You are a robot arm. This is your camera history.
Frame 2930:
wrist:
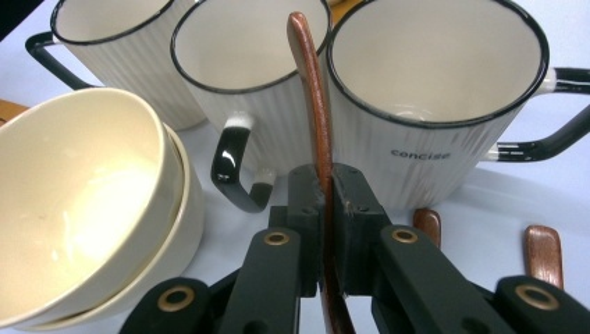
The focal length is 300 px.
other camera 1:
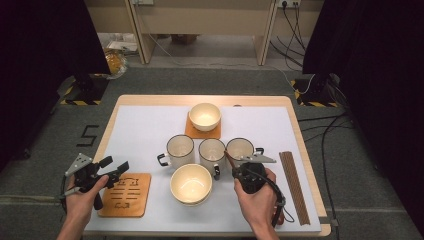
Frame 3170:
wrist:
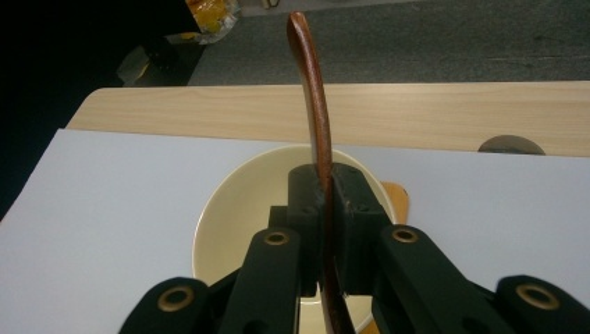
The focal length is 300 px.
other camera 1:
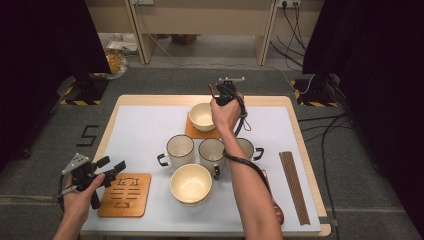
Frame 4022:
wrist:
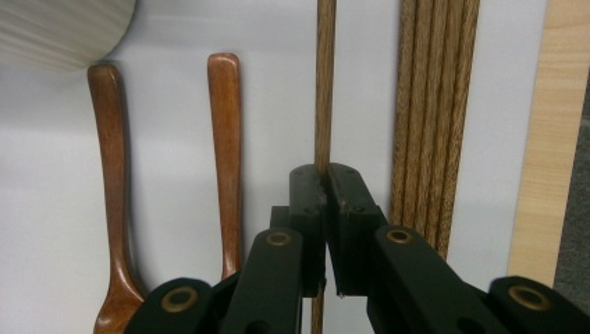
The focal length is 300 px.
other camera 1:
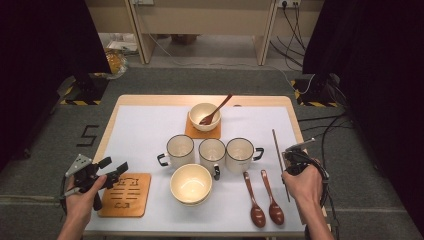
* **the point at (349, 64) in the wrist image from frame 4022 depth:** 14.8cm.
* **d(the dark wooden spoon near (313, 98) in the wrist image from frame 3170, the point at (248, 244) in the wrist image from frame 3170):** 15.0cm.
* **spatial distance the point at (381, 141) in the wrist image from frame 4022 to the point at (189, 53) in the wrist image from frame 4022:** 10.7cm.
